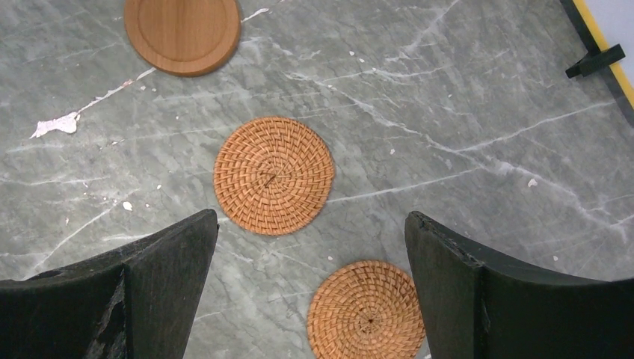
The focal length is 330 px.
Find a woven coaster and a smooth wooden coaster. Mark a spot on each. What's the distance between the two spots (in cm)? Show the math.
Woven coaster: pixel (274, 167), depth ≈ 27.0 cm
Smooth wooden coaster: pixel (183, 31), depth ≈ 26.1 cm
Difference across the image ≈ 13.2 cm
Depth difference = 27.0 - 26.1 = 0.9 cm
Straight-line distance = sqrt(difference across the image^2 + depth difference^2) = sqrt(13.2^2 + 0.9^2) = 13.2 cm
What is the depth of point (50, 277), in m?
0.074
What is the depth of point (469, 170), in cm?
29.8
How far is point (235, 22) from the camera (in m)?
0.264
